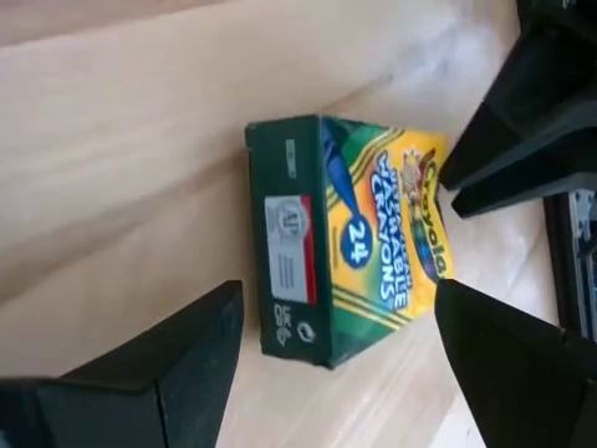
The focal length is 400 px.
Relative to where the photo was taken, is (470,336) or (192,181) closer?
(470,336)

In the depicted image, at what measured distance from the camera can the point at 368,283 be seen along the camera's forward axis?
0.421 feet

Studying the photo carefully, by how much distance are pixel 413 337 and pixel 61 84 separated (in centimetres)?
18.7

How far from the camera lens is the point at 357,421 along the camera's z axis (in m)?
0.17

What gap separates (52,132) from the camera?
0.09 m

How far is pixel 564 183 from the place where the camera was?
18.0 cm

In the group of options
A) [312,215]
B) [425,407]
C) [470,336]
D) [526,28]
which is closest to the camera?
[470,336]

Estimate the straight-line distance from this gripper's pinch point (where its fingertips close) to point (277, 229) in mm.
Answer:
27

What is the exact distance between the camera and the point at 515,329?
74mm

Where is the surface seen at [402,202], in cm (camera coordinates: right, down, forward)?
(3.8, -0.8, 14.9)

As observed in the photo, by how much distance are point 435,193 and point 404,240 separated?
0.125 feet

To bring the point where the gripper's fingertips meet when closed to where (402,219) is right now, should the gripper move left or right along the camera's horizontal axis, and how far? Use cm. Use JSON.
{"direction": "right", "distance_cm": 2.7}

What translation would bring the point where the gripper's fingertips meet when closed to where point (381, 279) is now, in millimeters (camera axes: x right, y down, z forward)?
(16, -1, 25)

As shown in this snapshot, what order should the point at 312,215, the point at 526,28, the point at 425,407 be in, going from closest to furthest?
1. the point at 312,215
2. the point at 526,28
3. the point at 425,407

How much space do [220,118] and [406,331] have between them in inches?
5.57

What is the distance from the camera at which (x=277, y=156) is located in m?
0.12

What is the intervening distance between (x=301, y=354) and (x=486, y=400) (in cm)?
5.3

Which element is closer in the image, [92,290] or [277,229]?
[92,290]

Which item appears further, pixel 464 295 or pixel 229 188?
pixel 229 188

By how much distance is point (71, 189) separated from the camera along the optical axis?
9.5 cm

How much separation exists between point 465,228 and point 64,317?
0.23 meters

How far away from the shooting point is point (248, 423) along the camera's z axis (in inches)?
5.20

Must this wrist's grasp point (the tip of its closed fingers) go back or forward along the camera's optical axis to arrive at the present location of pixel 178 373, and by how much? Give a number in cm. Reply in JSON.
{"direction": "back", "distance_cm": 4.4}

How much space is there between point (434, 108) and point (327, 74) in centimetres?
9.0

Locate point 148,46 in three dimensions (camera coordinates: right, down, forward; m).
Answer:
(-0.040, -0.047, 0.107)

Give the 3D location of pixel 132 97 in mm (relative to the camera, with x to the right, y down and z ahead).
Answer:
(-43, -33, 104)

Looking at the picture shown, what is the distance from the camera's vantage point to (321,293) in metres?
0.11
